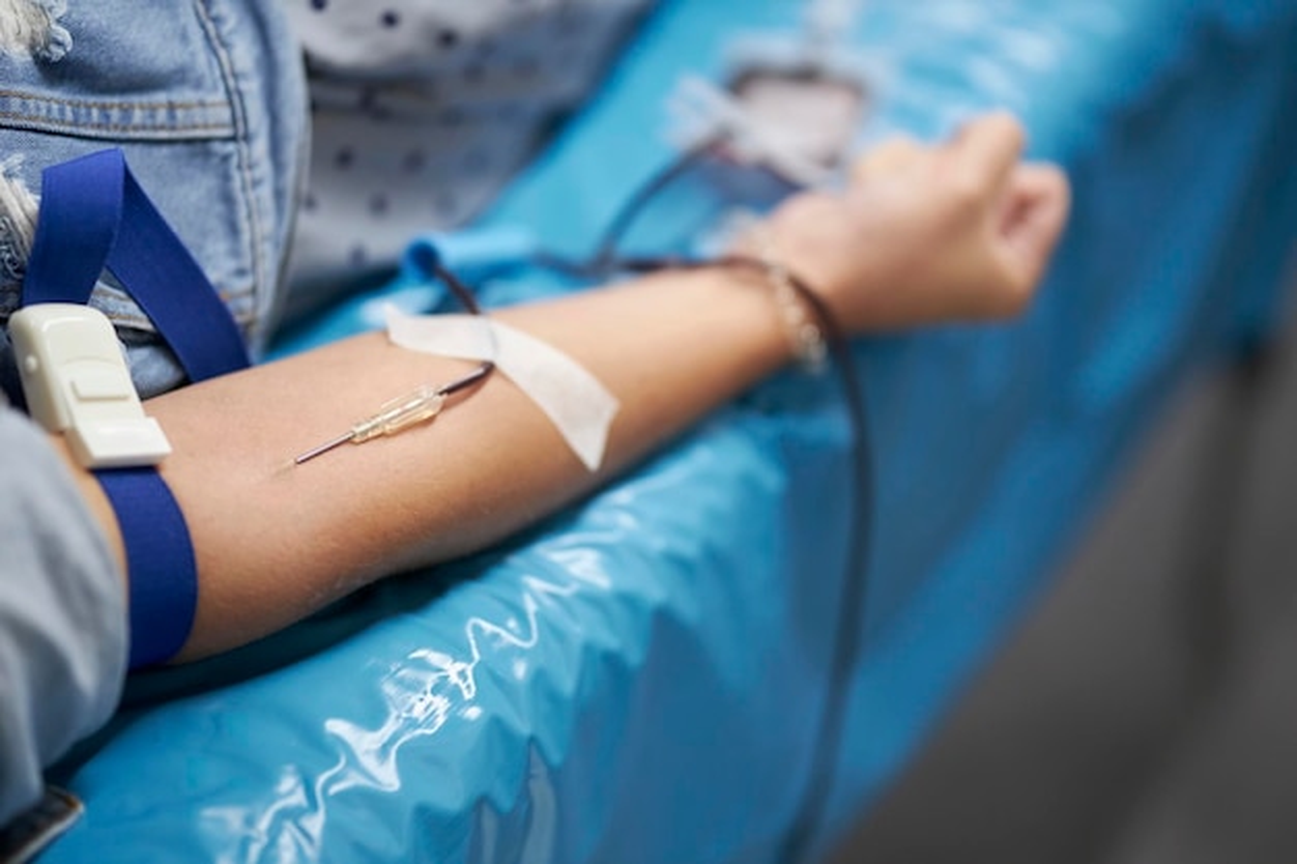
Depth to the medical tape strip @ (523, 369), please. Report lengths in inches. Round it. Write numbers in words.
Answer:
twenty-five inches
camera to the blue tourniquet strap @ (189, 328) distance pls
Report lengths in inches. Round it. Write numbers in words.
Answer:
twenty-four inches
